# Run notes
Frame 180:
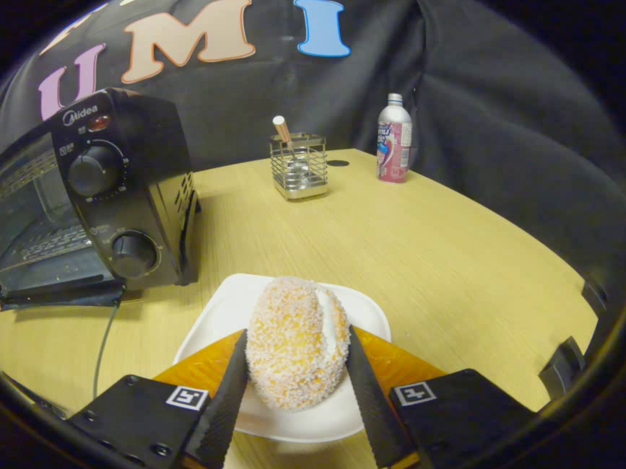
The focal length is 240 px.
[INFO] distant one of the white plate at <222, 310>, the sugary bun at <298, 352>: white plate
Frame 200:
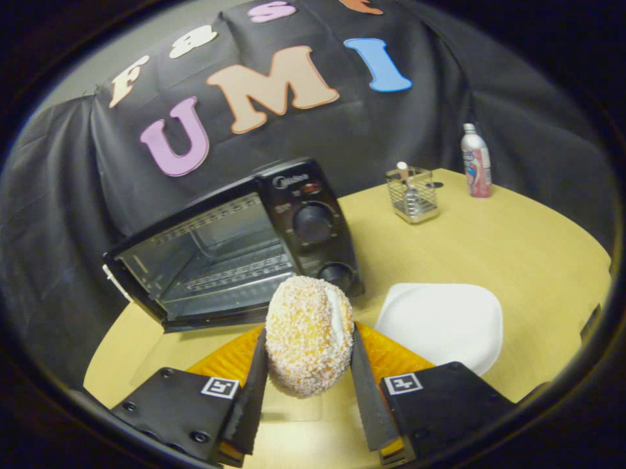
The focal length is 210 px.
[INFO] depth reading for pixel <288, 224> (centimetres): 18.2
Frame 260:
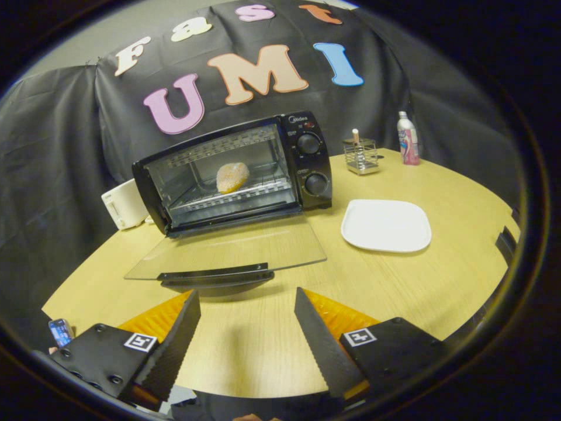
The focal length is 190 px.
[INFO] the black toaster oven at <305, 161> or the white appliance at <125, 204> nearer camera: black toaster oven
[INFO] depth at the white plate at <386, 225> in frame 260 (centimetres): 25.2
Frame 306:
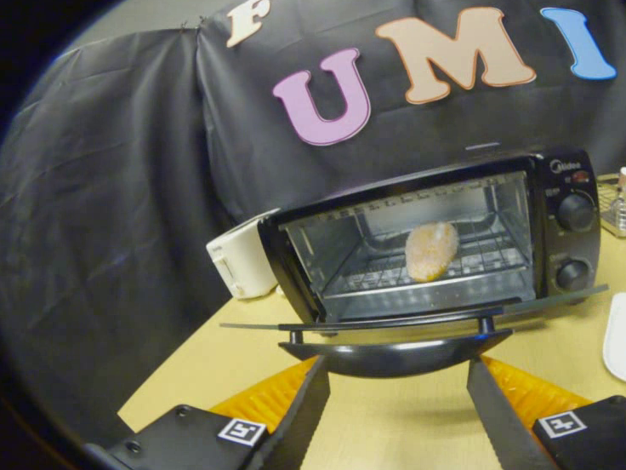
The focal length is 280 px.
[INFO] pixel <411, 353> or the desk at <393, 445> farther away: desk at <393, 445>
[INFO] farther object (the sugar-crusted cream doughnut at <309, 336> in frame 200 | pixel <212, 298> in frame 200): pixel <212, 298> in frame 200
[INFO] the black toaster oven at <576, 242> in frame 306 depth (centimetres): 15.8
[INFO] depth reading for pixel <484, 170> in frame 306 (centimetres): 18.5
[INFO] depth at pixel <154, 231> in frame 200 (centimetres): 18.0
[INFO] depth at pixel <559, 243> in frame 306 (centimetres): 16.8
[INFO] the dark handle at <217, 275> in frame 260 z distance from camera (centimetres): 16.4
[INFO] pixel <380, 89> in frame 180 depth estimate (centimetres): 57.3
